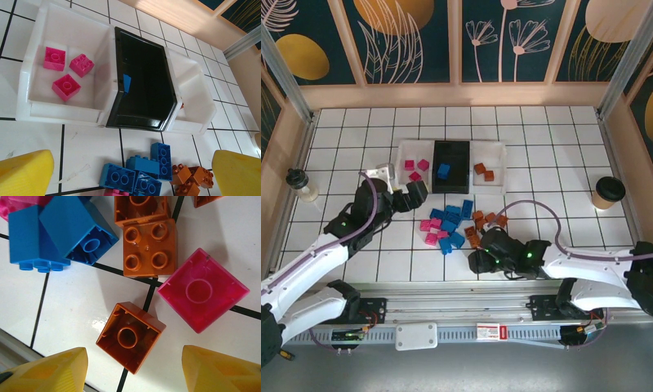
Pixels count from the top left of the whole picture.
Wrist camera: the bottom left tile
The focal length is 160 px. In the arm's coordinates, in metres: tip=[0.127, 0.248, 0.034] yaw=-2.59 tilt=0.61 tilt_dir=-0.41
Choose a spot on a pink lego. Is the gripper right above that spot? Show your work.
Pink lego: pixel (202, 295)
Where the gripper would land: (142, 348)
Error right in the picture ~ 0.037 m
Error up in the picture ~ 0.034 m
Picture right, in the arm's axes = (cos(yaw), sin(yaw)) = (cos(-2.59), sin(-2.59)) = (-0.852, -0.524)
Picture up, in the arm's axes = (-sin(yaw), cos(yaw)) = (0.524, -0.852)
Move = error right * picture right + error up * picture up = 0.037 * (-0.852, -0.524) + 0.034 * (0.524, -0.852) = (-0.014, -0.048) m
Target = tip + move = (0.127, 0.248) + (-0.014, -0.048) = (0.113, 0.200) m
Distance to move = sqrt((-0.014)**2 + (-0.048)**2) = 0.050 m
Lined up (within 0.02 m)? 0.050 >= 0.02, so no
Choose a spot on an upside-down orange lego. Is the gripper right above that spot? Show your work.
Upside-down orange lego: pixel (131, 337)
Where the gripper would land: (142, 348)
Error right in the picture ~ -0.007 m
Error up in the picture ~ 0.007 m
Picture right, in the arm's axes = (cos(yaw), sin(yaw)) = (cos(-2.59), sin(-2.59)) = (-0.852, -0.524)
Picture up, in the arm's axes = (-sin(yaw), cos(yaw)) = (0.524, -0.852)
Move = error right * picture right + error up * picture up = -0.007 * (-0.852, -0.524) + 0.007 * (0.524, -0.852) = (0.010, -0.002) m
Target = tip + move = (0.127, 0.248) + (0.010, -0.002) = (0.137, 0.246) m
Distance to move = sqrt(0.010**2 + (-0.002)**2) = 0.010 m
Lined up (within 0.02 m)? 0.010 < 0.02, so yes
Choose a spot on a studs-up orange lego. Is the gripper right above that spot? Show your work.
Studs-up orange lego: pixel (148, 246)
Where the gripper would land: (142, 348)
Error right in the picture ~ 0.010 m
Error up in the picture ~ 0.063 m
Picture right, in the arm's axes = (cos(yaw), sin(yaw)) = (cos(-2.59), sin(-2.59)) = (-0.852, -0.524)
Picture up, in the arm's axes = (-sin(yaw), cos(yaw)) = (0.524, -0.852)
Move = error right * picture right + error up * picture up = 0.010 * (-0.852, -0.524) + 0.063 * (0.524, -0.852) = (0.024, -0.059) m
Target = tip + move = (0.127, 0.248) + (0.024, -0.059) = (0.151, 0.189) m
Distance to move = sqrt(0.024**2 + (-0.059)**2) = 0.064 m
Lined up (within 0.02 m)? 0.064 >= 0.02, so no
